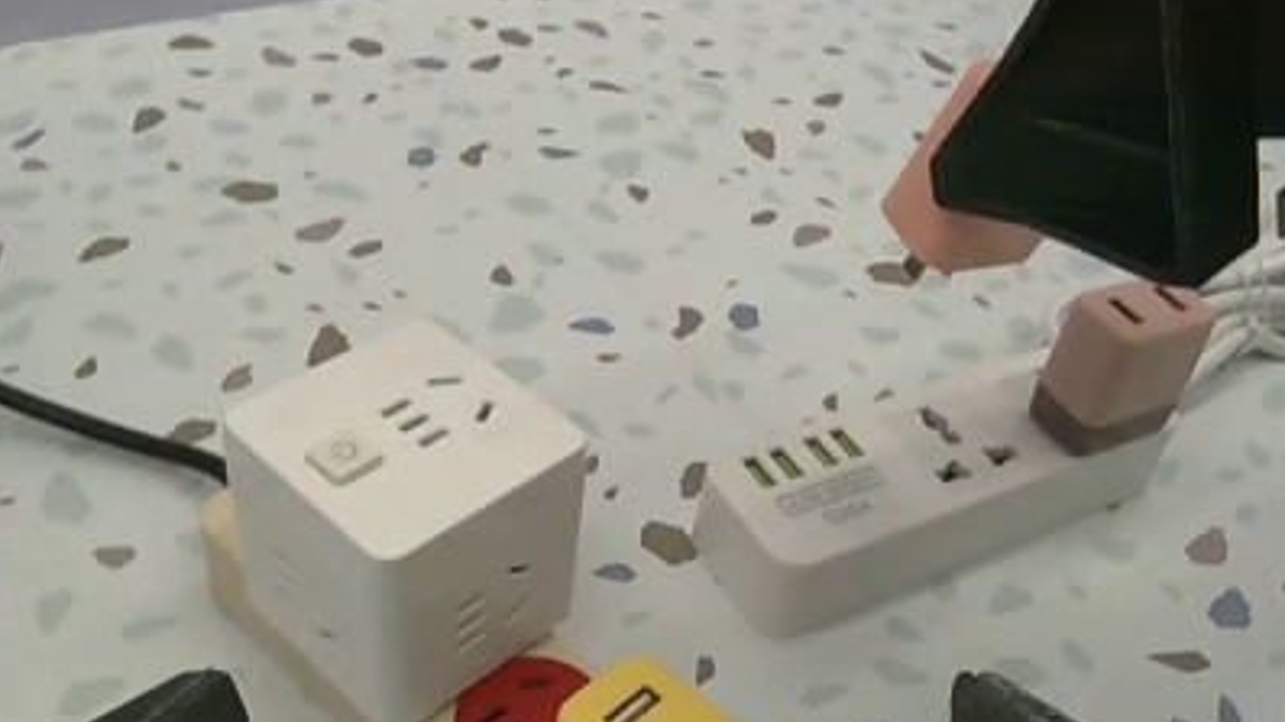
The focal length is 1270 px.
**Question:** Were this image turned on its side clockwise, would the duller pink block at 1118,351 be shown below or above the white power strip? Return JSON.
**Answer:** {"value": "below"}

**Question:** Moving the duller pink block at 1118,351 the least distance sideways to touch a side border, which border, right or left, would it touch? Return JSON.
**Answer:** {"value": "right"}

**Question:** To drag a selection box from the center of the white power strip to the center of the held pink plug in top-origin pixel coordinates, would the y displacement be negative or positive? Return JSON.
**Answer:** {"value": "negative"}

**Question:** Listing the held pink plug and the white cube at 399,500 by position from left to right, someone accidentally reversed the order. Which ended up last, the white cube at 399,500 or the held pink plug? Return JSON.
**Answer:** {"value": "the white cube"}

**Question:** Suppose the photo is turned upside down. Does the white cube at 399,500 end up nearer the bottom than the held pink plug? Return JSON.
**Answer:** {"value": "no"}

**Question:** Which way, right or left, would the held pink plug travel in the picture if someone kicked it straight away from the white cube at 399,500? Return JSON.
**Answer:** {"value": "right"}

